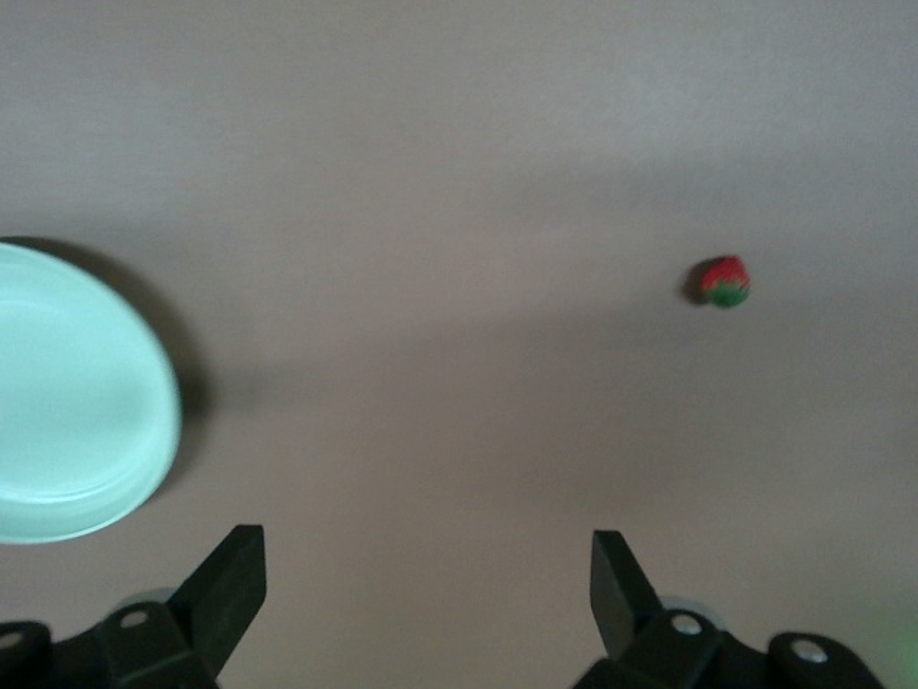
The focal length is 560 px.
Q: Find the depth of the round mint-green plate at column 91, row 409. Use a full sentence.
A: Measured from the camera, the round mint-green plate at column 91, row 409 is 35.8 cm away.
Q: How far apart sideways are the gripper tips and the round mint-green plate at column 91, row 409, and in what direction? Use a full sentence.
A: Compared with the fingertips, the round mint-green plate at column 91, row 409 sits off to the side by 23.2 cm to the left.
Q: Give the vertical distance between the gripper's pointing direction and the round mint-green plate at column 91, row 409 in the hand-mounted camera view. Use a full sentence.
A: Seen from the wrist camera, the round mint-green plate at column 91, row 409 sits off the gripper axis vertically, at 0.7 cm up.
